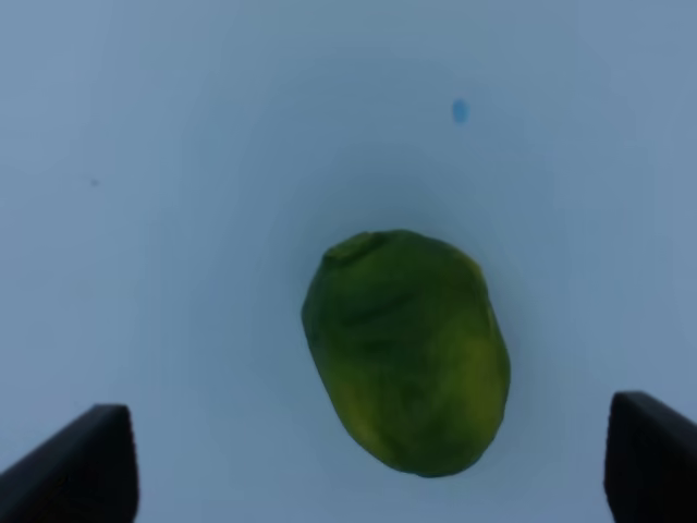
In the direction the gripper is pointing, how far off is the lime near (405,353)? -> 0.075 m
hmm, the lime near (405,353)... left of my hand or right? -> right
